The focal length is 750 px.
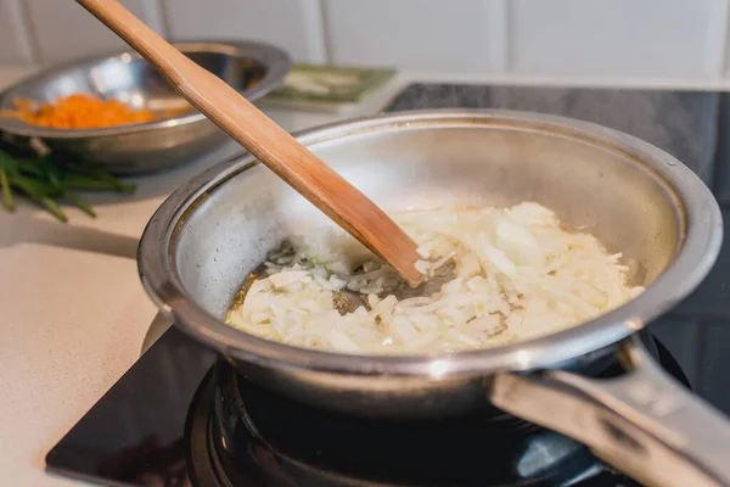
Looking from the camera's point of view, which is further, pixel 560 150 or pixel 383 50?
pixel 383 50

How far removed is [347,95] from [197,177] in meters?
0.44

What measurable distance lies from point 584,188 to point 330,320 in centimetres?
27

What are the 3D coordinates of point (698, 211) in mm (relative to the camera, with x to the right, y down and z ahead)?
(219, -21, 492)

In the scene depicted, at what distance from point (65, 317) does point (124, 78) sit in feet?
1.67

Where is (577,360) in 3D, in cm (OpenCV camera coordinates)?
(11, 6, 40)

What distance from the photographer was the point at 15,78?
4.13 feet

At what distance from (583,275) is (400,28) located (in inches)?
22.9

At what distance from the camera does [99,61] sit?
3.51 ft

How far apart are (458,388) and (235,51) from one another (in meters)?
0.77

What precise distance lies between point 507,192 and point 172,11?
0.69 meters

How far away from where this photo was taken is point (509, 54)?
1.03m

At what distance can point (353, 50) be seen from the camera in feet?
3.62

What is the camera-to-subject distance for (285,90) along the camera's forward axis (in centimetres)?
105

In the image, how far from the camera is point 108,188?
881 millimetres

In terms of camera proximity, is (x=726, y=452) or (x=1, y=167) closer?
(x=726, y=452)

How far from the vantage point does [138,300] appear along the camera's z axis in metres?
0.69

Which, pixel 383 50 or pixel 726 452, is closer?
pixel 726 452

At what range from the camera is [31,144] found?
3.09 feet

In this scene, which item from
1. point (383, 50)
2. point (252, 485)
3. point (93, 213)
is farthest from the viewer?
point (383, 50)

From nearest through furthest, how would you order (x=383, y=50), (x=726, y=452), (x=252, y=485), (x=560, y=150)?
(x=726, y=452) → (x=252, y=485) → (x=560, y=150) → (x=383, y=50)

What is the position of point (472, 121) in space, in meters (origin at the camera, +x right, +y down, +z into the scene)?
(0.10, -0.11, 0.70)

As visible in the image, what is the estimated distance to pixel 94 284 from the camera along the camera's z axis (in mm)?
721
